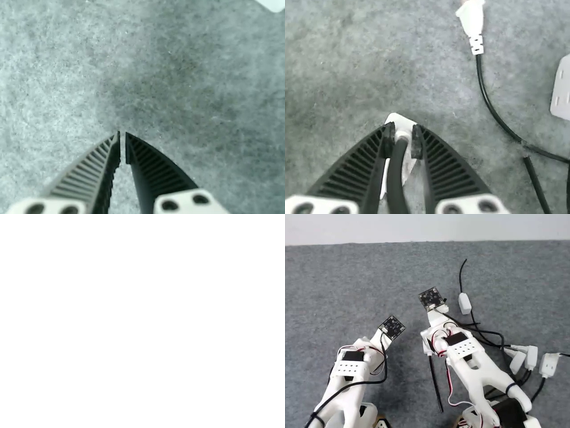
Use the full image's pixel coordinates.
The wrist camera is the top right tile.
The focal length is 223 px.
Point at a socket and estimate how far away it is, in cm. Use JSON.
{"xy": [562, 88], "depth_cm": 15.7}
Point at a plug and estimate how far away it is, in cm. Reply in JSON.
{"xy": [471, 21], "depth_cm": 16.6}
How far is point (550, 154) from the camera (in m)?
0.17
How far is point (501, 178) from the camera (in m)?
0.17
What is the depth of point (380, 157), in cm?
10.8
